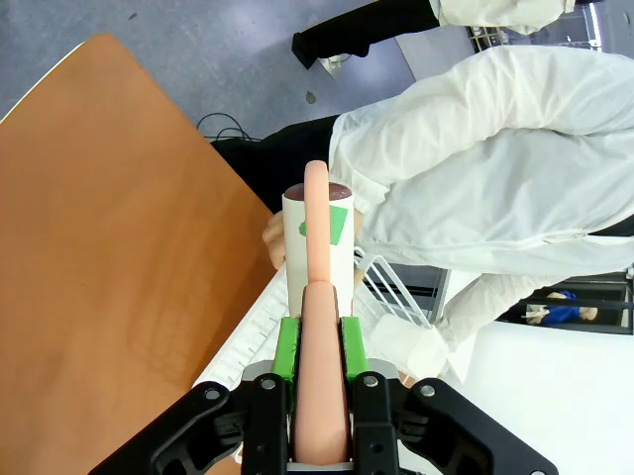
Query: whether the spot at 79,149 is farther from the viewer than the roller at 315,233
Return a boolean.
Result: true
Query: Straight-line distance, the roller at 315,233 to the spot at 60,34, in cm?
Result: ~127.4 cm
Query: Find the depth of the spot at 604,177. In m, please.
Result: 0.359 m from the camera.
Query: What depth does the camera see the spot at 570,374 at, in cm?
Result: It's roughly 126.1 cm from the lens.
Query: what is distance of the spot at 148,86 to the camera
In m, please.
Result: Estimated at 0.390 m.
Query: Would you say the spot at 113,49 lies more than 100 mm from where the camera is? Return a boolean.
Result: true
